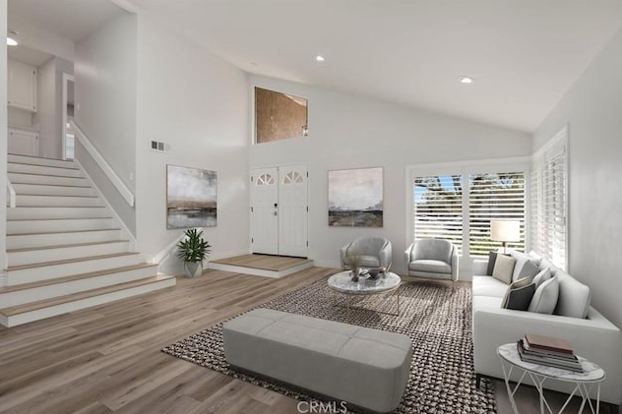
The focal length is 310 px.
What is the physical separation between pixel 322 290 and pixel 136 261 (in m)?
3.18

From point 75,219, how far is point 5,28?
2818mm

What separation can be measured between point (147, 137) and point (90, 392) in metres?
4.46

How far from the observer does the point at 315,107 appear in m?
6.84

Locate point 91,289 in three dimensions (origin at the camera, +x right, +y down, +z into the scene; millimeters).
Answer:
(-3095, 1162, 4383)

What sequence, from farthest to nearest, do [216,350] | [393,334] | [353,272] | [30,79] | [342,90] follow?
[30,79], [342,90], [353,272], [216,350], [393,334]

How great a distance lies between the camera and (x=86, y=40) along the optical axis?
21.0ft

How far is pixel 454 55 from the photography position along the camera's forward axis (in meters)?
3.11

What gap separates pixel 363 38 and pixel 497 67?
1372 millimetres

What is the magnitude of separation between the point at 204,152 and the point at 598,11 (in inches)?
249

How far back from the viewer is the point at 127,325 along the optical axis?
348 centimetres

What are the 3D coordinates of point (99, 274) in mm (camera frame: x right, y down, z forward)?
(-3076, 989, 4539)

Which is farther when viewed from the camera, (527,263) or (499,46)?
(527,263)

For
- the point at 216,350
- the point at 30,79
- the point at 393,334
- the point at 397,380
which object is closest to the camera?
the point at 397,380

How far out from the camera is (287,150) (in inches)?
286

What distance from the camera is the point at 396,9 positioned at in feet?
8.58

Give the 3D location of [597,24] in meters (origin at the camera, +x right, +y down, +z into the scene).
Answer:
(1.89, -1.21, 2.06)

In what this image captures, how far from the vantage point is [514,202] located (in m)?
5.14

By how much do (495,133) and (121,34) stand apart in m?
6.83

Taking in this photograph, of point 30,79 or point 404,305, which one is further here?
point 30,79

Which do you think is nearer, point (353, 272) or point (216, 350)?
point (216, 350)

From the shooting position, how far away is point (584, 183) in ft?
8.98

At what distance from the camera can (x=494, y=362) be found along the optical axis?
88.9 inches
